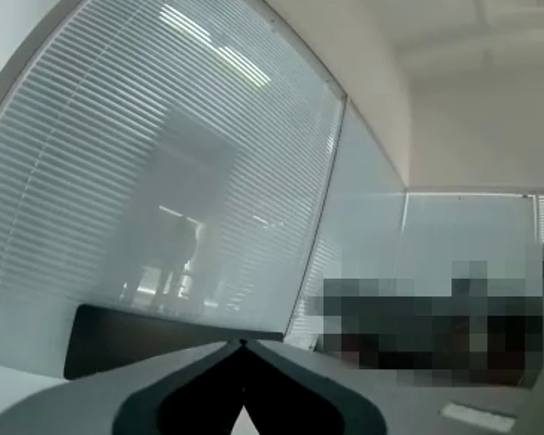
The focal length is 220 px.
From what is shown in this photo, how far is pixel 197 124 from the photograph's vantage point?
626mm

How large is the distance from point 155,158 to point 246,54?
540mm

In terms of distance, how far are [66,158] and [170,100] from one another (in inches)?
12.68

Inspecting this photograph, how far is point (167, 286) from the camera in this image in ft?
1.84

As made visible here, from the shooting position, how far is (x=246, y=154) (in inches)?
29.40

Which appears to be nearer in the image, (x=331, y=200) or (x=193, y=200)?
(x=193, y=200)

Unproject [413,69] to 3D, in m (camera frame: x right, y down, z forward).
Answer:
(1.641, -1.694, 2.165)

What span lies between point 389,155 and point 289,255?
1260 mm

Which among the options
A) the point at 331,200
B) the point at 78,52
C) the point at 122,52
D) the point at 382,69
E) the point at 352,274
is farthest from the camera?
the point at 382,69

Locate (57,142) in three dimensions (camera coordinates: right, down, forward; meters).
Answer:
(-0.490, -0.188, 0.376)

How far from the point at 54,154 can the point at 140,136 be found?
22.0 centimetres

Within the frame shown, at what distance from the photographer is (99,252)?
446 mm

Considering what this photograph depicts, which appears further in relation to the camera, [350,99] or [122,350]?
[350,99]

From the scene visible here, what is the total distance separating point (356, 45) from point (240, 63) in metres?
1.14

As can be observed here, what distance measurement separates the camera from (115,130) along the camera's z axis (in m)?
0.47

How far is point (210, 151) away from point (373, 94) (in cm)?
138.5

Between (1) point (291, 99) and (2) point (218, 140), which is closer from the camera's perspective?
(2) point (218, 140)

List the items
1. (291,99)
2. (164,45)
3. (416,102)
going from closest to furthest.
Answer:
(164,45) < (291,99) < (416,102)

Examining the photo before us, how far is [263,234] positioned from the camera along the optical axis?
79.7cm

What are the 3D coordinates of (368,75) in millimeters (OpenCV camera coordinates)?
(703, -1010, 1435)

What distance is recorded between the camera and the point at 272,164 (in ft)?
2.71

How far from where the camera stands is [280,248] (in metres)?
0.86

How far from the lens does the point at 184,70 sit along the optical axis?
589mm
